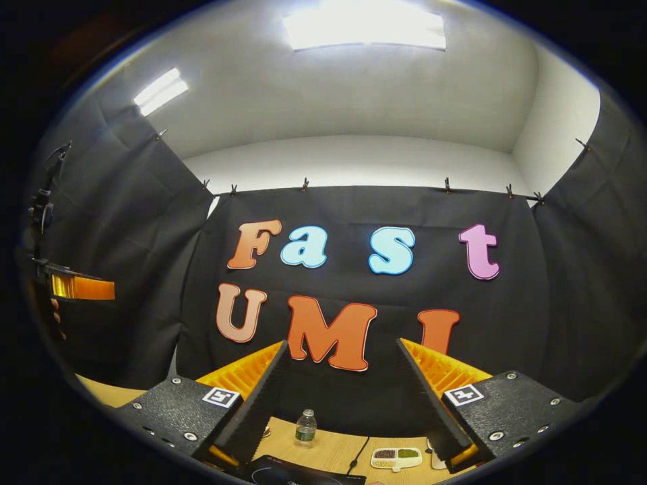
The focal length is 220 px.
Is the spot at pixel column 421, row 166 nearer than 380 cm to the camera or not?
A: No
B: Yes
B
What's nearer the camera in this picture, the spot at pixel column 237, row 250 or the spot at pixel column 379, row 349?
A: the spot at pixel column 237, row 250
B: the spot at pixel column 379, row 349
B
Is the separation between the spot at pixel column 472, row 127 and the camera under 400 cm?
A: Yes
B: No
A
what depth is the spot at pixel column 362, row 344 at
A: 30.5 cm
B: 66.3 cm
B
